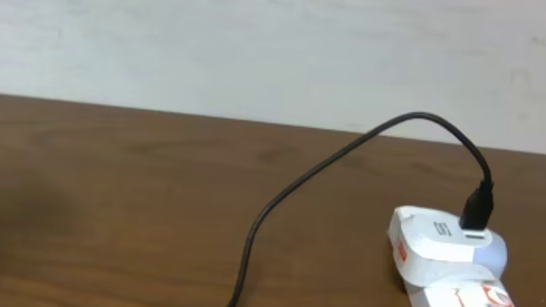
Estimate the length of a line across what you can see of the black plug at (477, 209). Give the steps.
Real span ≈ 4.0 cm
Edge pixels: (470, 230), (488, 180)
Span in pixels = √((488 − 470)² + (230 − 180)²) = 53 px
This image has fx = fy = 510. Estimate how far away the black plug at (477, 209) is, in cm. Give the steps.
Depth = focal length × real span / span in pixels = 510 × 4.0 / 53 = 38.5 cm
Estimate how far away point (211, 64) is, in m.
0.562
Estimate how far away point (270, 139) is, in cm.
56.7
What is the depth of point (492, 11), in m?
0.523
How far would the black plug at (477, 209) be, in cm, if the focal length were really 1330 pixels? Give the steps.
Depth = focal length × real span / span in pixels = 1330 × 4.0 / 53 = 100.4 cm
